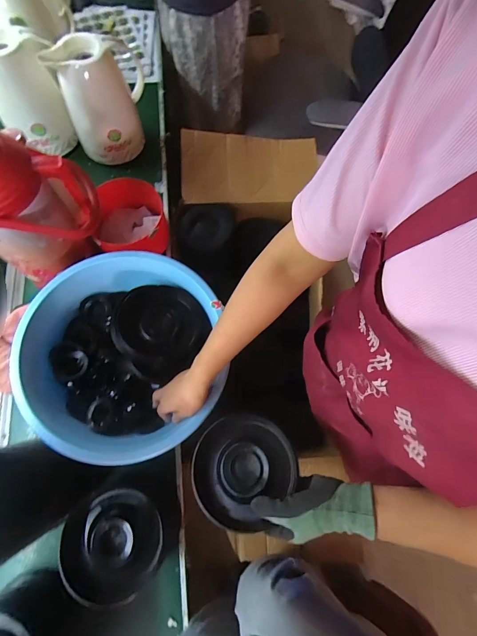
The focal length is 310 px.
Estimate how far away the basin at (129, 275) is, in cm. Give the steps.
Edge pixels: (9, 369), (227, 369)
Real size ≈ 41.4 cm
Size in the image = 227 - 9 = 218 px
Distance = focal length × real size / size in the image = 310 × 41.4 / 218 = 58.9 cm
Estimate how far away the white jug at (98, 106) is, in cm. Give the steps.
Edge pixels: (72, 32), (134, 159)
Real size ≈ 34.3 cm
Size in the image = √((134 - 72)² + (159 - 32)²) = 141 px
Distance = focal length × real size / size in the image = 310 × 34.3 / 141 = 75.4 cm
